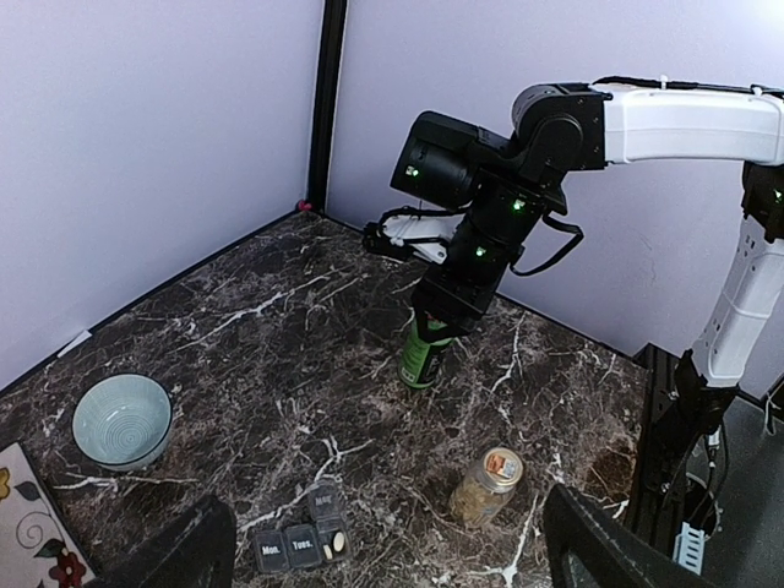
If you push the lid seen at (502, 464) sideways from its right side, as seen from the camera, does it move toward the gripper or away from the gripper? toward the gripper
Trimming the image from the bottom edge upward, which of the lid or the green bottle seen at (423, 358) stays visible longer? the green bottle
